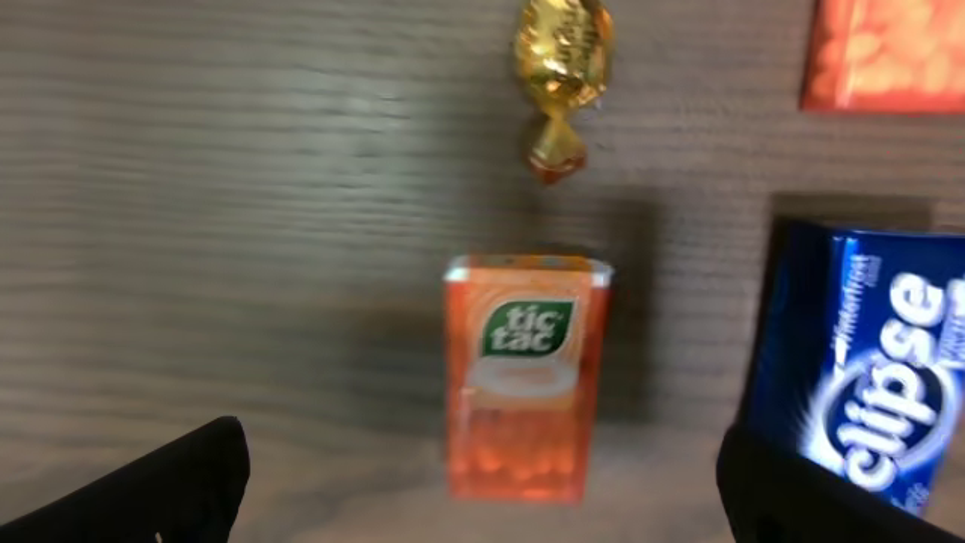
Which direction and how far sideways to align the fingertips with the orange mint box at (525, 376)? Tell me briefly. Answer: Just about 0.011m right.
Which direction and how far sideways to align the fingertips with the gold wrapped candy at (561, 76)? Tell me briefly. Answer: Just about 0.016m right.
How far do you have to raise or lower the gripper, in its own frame, to point straight at the gold wrapped candy at (561, 76)? Tell me briefly. Answer: Just 0.066m up.
Seen from my wrist camera, is the orange mint box at (525, 376) above or below my line, and how far? Tell me briefly. Answer: 0.005m up in the tool frame.
Determine the axial distance between the fingertips and the orange mint box at (525, 376). Tell me briefly. Answer: Close to 0.019m.
Along the direction of approach, how far does the gold wrapped candy at (561, 76) lie ahead of the tips? Tell me briefly. Answer: Looks like 0.042m.
